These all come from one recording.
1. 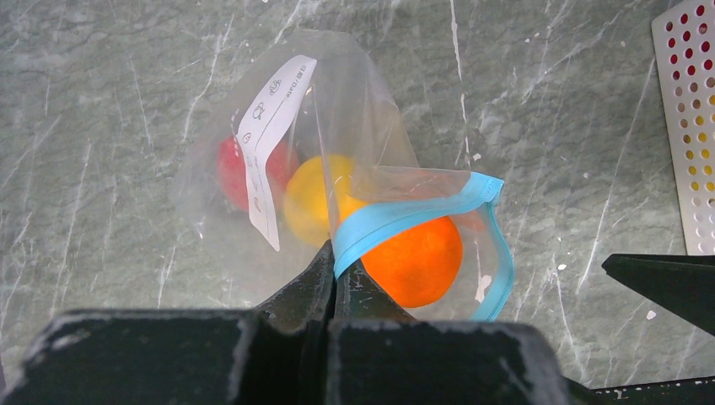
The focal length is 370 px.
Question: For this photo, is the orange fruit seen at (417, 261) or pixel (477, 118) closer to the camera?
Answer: The orange fruit seen at (417, 261)

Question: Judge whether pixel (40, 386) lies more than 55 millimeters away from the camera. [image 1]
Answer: No

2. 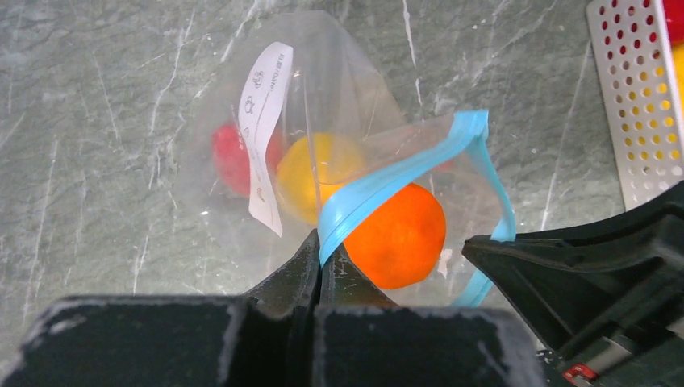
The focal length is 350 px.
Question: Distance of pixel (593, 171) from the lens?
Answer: About 375 millimeters

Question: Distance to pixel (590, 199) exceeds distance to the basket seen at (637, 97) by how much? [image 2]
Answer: About 52 millimeters

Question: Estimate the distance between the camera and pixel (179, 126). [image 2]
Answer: About 352 millimeters

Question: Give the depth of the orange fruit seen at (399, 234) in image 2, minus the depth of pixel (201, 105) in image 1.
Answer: -134 millimeters

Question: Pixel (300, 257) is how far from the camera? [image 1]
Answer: About 360 millimeters

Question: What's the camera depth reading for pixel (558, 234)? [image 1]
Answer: About 363 millimeters

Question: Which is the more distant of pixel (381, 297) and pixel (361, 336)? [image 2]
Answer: Pixel (381, 297)

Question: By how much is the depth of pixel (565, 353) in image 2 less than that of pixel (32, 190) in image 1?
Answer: 176 millimeters

